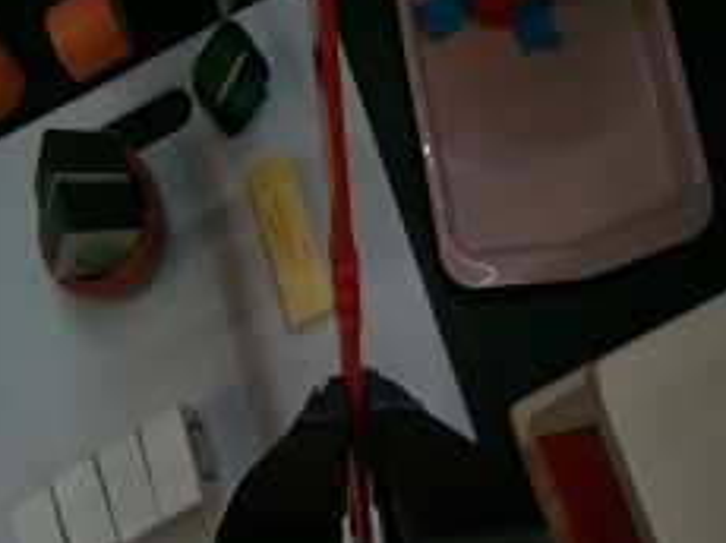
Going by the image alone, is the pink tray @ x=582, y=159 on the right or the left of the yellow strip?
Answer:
right
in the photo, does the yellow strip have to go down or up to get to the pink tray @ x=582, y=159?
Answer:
up
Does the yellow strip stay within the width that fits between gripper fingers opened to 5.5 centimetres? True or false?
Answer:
true
